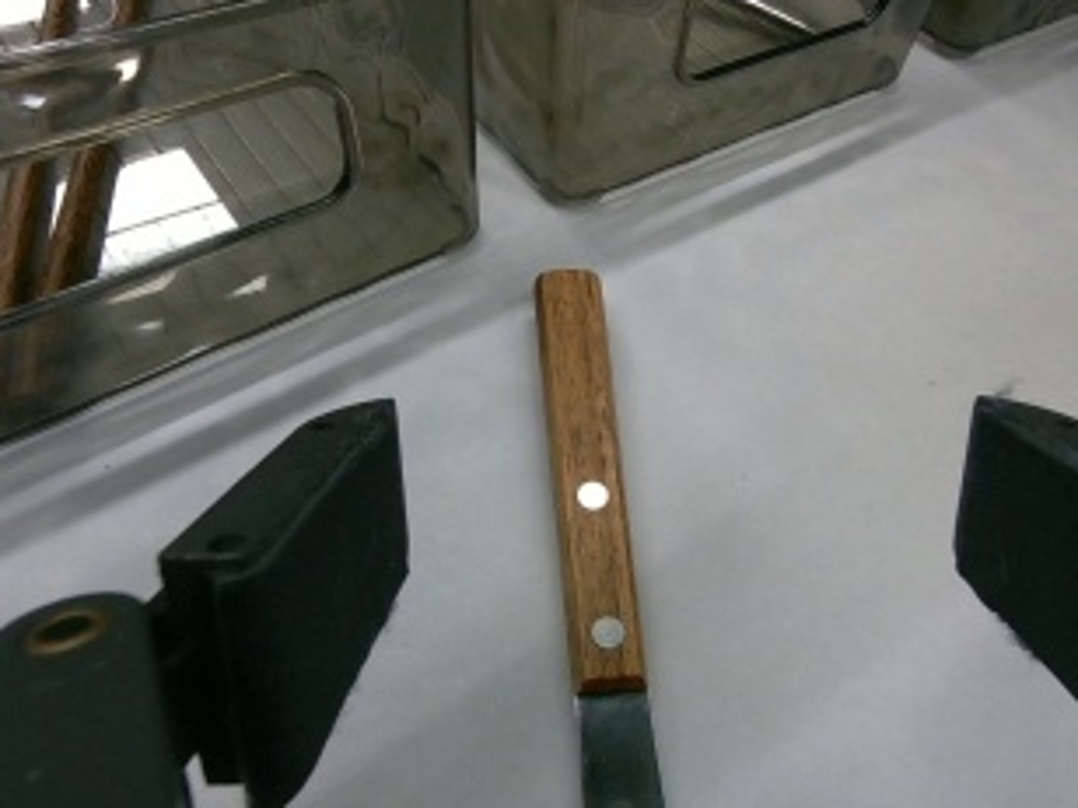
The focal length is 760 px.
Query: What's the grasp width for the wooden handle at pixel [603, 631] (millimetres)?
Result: 13 mm wide.
